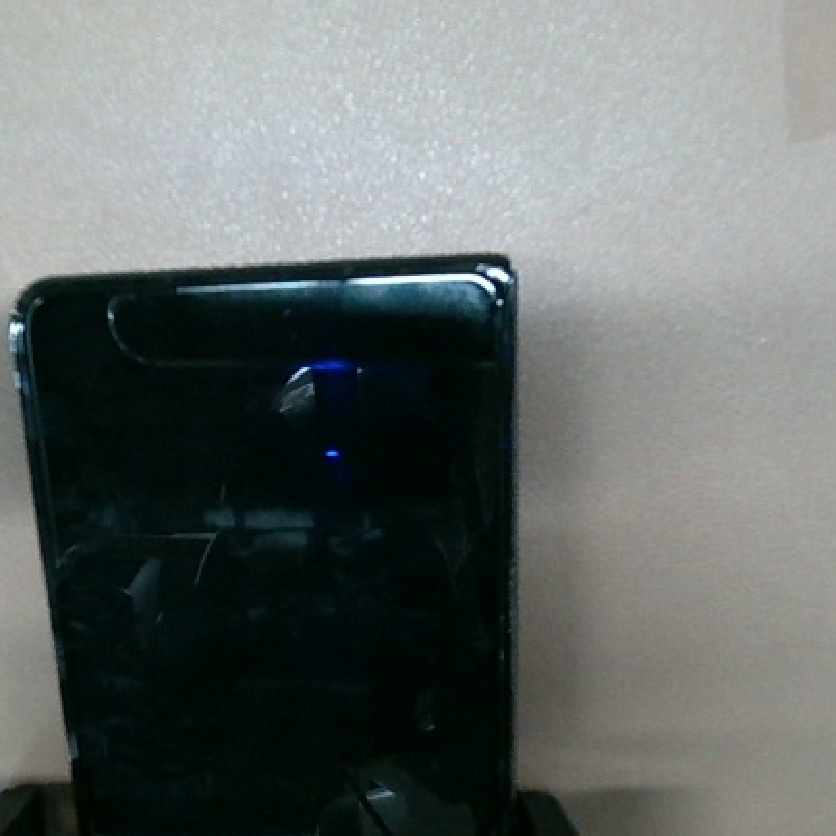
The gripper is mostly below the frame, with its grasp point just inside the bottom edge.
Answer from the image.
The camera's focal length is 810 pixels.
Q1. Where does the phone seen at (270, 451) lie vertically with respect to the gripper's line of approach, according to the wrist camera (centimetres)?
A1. 7.4 cm up

